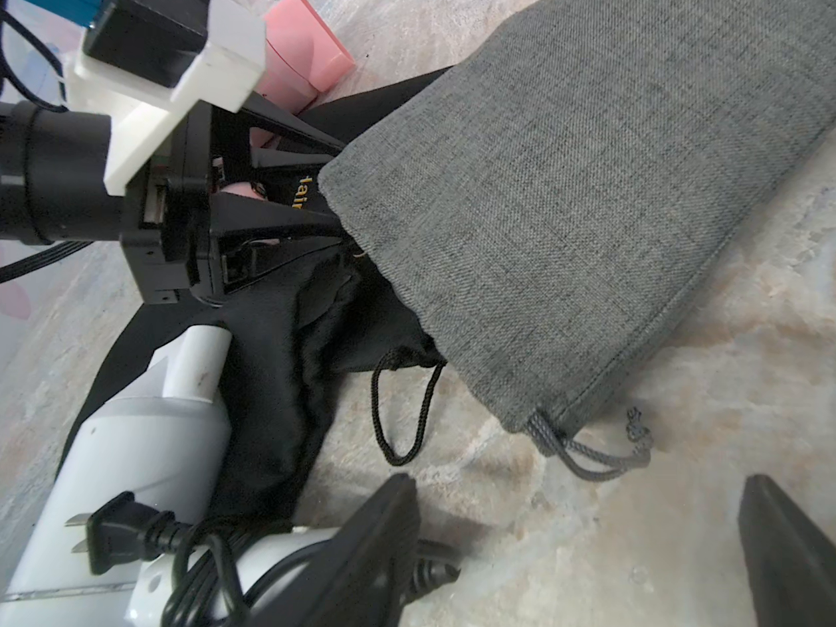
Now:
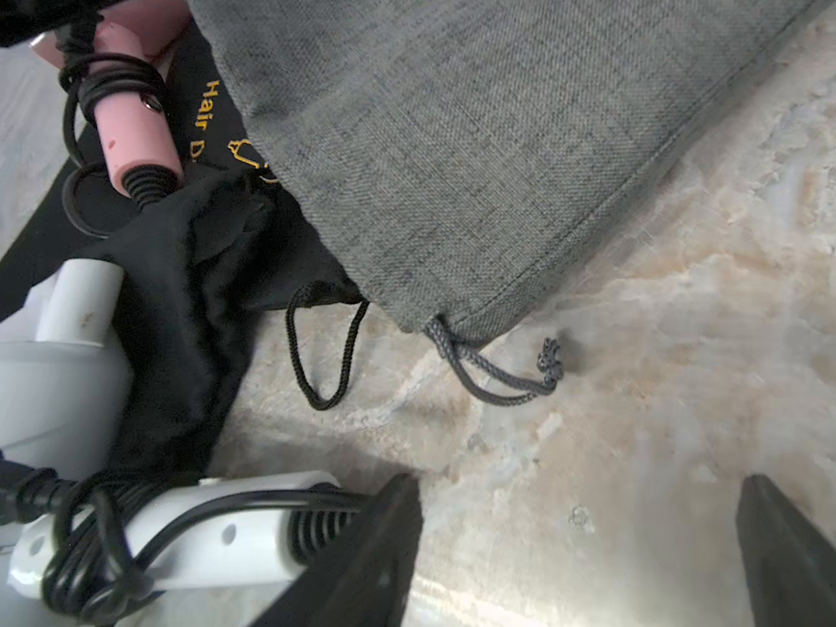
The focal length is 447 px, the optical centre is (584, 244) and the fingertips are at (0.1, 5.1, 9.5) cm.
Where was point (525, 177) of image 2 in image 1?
[606, 281]
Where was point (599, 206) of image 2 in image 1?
[671, 300]
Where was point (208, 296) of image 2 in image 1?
[305, 359]
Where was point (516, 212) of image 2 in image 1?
[600, 311]
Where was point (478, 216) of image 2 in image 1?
[568, 317]
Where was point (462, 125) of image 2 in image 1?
[552, 243]
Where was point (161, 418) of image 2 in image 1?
[258, 470]
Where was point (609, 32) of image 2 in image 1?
[666, 155]
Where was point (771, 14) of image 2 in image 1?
[802, 129]
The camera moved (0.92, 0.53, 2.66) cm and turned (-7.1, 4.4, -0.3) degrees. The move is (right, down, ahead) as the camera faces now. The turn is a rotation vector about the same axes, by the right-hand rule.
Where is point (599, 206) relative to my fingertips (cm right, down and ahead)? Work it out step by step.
Match in image 1: (671, 300)
Lens distortion: small, but non-square pixels can throw off triangulation
Depth by eye: about 14.7 cm
Right of the camera = (x - centre x) * depth / focal length = (599 - 584) * 14.7 / 447 = 0.5 cm
Down from the camera = (y - centre y) * depth / focal length = (206 - 244) * 14.7 / 447 = -1.2 cm
From the fingertips = (right, down, depth) - fingertips = (0.5, -1.2, 14.7) - (0.1, 5.1, 9.5) = (0.4, -6.3, 5.2) cm
Between the fingers? no
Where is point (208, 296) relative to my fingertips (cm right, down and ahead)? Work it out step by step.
Match in image 1: (305, 359)
Lens distortion: small
Without the rotation = (305, 359) rotated by (7.1, -4.4, 0.3) degrees = (262, 304)
Disparity in x = 262 - 208 = 54 px
Pixels from centre = 262 - 584 = -322 px
Depth = (focal length * move right - pixels from centre * move ahead) / disparity = (447 * 0.92 - (-322) * 2.66) / 54 = (411.24 - (-856.52)) / 54 = 1267.76 / 54 = 23.5 cm
Right of the camera = (x - centre x) * depth / focal length = (208 - 584) * 23.5 / 447 = -19.8 cm
Down from the camera = (y - centre y) * depth / focal length = (296 - 244) * 23.5 / 447 = 2.7 cm
From the fingertips = (right, down, depth) - fingertips = (-19.8, 2.7, 23.5) - (0.1, 5.1, 9.5) = (-19.9, -2.4, 14.0) cm
Between the fingers? no
